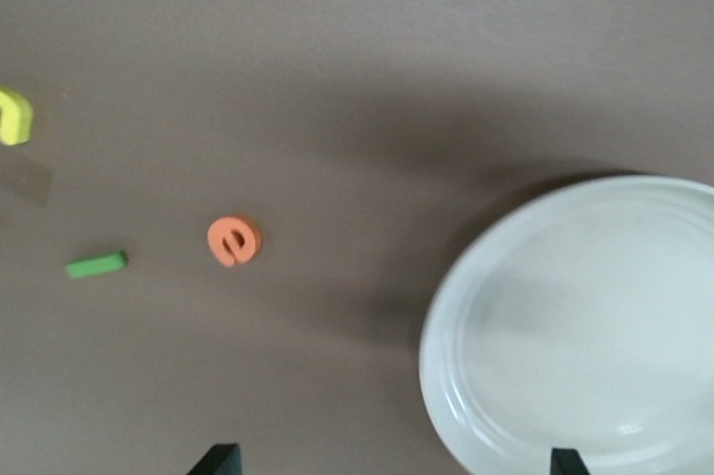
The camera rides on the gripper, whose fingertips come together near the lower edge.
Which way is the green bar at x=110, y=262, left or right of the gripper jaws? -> Left!
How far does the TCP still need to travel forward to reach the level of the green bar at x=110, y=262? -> 124 mm more.
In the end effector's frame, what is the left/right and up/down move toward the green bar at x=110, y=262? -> Go 162 mm left and 49 mm up.
